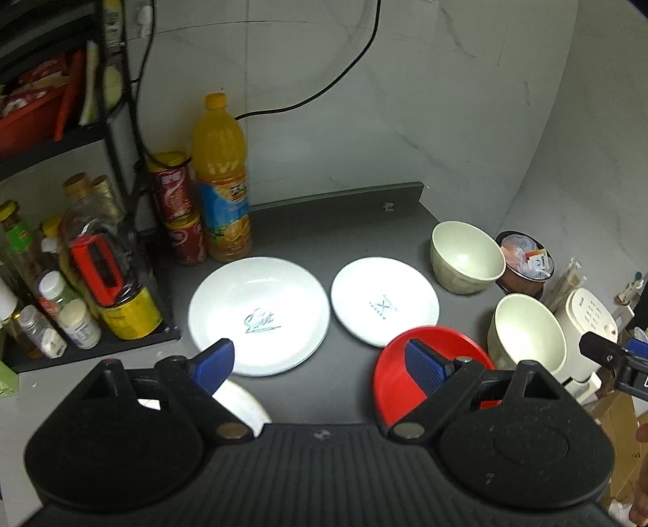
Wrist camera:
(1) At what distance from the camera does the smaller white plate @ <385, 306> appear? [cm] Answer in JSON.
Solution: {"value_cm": 47.3}
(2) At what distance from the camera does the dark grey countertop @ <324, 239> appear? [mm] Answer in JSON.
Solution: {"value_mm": 575}
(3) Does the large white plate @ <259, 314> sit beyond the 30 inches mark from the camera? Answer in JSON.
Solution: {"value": false}
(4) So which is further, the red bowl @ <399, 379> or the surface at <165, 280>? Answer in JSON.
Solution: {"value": "surface at <165, 280>"}
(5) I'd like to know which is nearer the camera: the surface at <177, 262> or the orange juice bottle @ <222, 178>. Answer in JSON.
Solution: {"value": "orange juice bottle @ <222, 178>"}
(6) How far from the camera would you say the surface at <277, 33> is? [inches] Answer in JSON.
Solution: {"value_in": 13.2}
